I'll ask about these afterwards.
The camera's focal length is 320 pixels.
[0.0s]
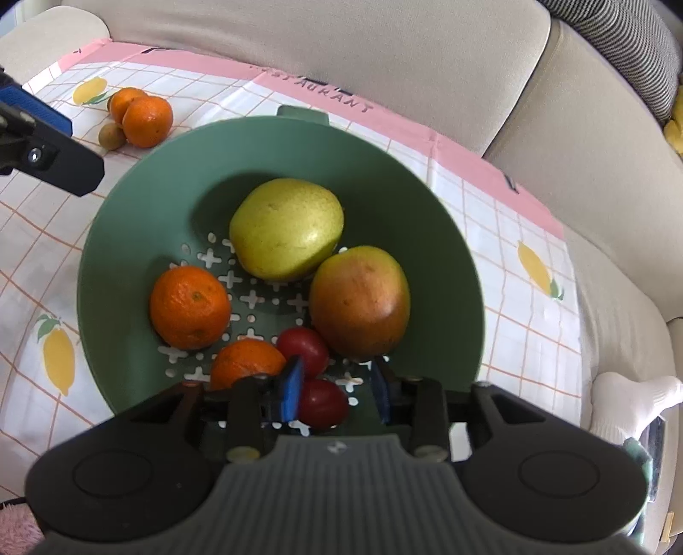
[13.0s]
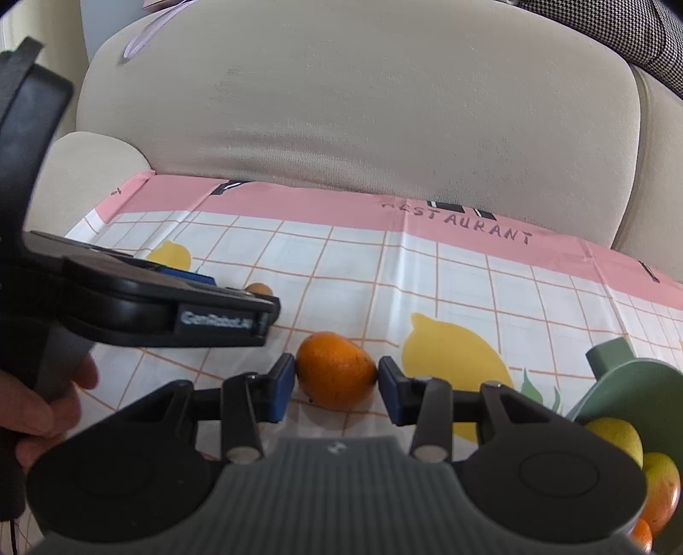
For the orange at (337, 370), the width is 3.9 centimeters.
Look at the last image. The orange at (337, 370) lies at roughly 13.3 centimeters from the camera.
